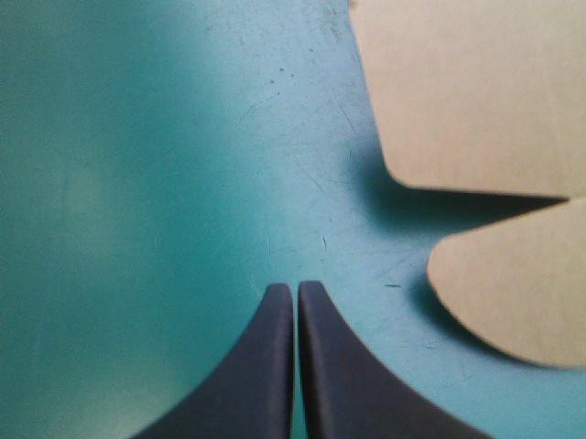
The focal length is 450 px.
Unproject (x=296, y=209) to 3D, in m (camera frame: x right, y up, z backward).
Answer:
(0.005, -0.009, -0.300)

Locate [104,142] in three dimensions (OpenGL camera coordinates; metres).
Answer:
(-0.135, 0.040, -0.333)

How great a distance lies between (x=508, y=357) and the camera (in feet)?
0.840

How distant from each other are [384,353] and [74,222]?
0.217m

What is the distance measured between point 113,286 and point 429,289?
0.196 meters

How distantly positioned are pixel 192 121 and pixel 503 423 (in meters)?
0.272

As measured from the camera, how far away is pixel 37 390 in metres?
0.267

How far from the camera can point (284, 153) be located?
0.318m

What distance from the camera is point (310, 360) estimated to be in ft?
0.277

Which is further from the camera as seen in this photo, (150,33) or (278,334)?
(150,33)

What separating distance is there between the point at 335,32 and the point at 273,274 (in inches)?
7.88

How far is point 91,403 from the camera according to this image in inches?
10.27

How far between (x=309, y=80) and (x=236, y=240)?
135 mm

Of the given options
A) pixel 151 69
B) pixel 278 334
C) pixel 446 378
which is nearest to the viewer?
pixel 278 334

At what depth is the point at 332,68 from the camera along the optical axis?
34.6 centimetres

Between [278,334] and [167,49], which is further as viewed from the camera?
[167,49]

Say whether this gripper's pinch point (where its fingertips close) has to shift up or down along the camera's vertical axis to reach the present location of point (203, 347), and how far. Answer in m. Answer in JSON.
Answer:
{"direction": "down", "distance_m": 0.058}

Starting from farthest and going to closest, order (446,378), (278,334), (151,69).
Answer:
1. (151,69)
2. (446,378)
3. (278,334)

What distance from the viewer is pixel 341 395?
0.068 metres

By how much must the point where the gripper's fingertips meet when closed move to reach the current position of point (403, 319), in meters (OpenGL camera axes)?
(0.065, -0.041, -0.148)

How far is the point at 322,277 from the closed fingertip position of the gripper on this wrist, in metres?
0.163

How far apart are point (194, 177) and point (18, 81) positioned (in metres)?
0.174

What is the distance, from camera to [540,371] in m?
0.252

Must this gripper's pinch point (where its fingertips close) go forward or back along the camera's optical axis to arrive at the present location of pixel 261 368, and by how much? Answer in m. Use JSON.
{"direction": "back", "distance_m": 0.042}

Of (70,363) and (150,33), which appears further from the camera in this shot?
(150,33)

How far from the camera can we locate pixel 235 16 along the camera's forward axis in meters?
0.374

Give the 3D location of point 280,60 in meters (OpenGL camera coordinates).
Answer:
(-0.007, 0.106, -0.352)
